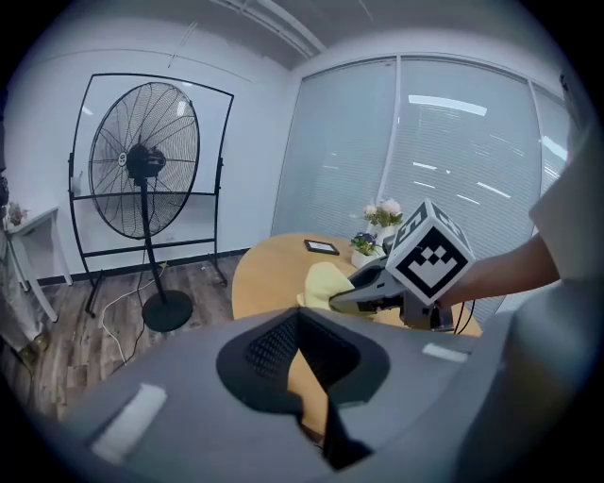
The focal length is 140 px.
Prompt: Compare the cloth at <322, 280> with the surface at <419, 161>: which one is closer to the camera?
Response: cloth at <322, 280>

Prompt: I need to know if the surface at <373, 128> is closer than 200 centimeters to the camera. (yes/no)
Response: yes

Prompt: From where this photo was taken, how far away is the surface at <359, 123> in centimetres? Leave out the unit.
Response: 90.7

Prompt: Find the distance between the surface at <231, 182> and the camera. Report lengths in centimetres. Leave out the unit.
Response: 136.4

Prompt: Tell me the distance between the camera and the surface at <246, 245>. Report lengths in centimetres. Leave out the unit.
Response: 176.1

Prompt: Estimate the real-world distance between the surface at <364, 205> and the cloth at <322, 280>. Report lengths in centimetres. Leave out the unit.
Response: 93.7

